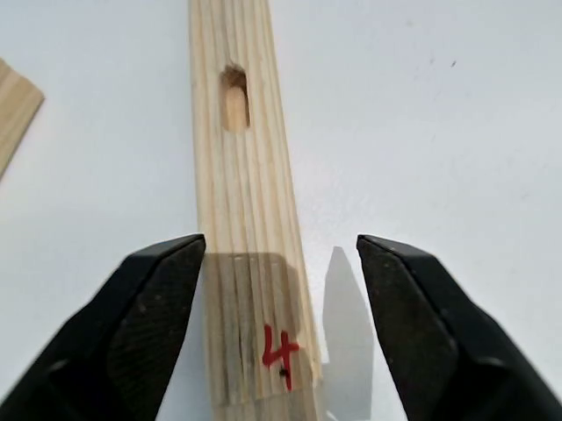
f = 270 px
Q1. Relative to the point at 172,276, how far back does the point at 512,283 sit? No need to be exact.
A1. Roughly 0.04 meters.

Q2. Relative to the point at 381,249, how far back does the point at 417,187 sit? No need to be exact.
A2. Roughly 0.05 meters.

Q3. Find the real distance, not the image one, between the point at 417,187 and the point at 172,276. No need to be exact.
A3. Roughly 0.12 meters.

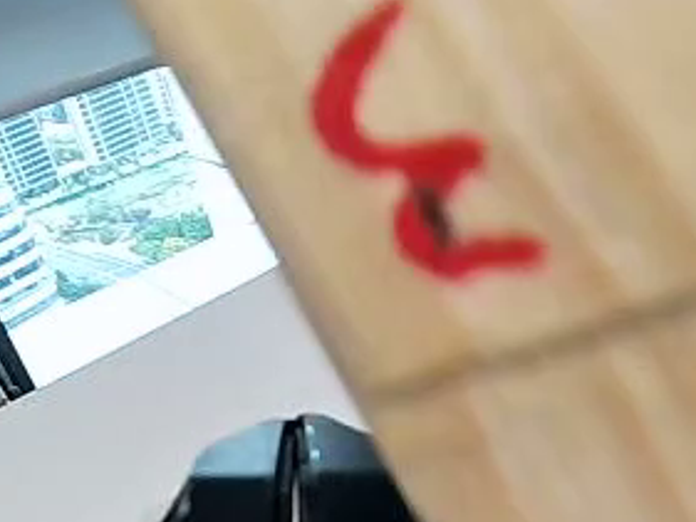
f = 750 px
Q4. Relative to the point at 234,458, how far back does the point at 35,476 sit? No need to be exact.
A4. Roughly 0.36 meters.

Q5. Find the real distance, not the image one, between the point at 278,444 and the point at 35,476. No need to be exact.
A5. Roughly 0.42 meters.

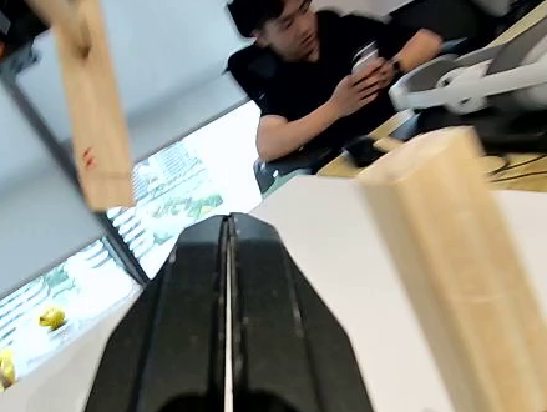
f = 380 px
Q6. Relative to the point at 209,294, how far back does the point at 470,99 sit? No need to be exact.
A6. Roughly 0.54 meters.

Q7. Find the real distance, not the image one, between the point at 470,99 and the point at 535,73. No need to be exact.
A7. Roughly 0.09 meters.

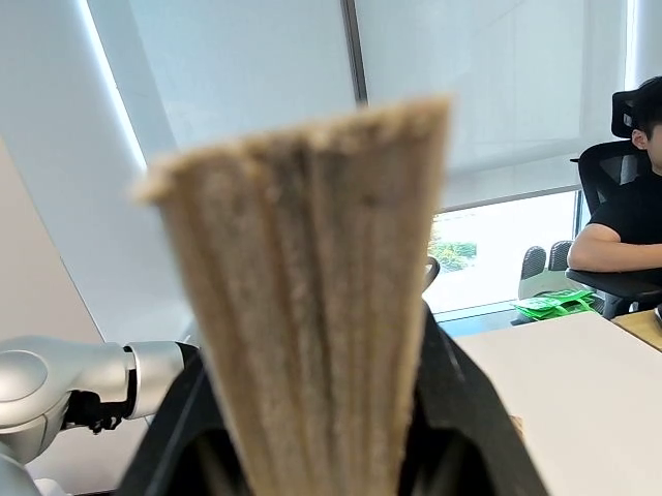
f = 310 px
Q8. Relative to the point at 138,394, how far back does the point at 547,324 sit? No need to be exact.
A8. Roughly 0.33 meters.

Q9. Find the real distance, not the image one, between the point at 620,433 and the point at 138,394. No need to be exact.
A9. Roughly 0.58 meters.

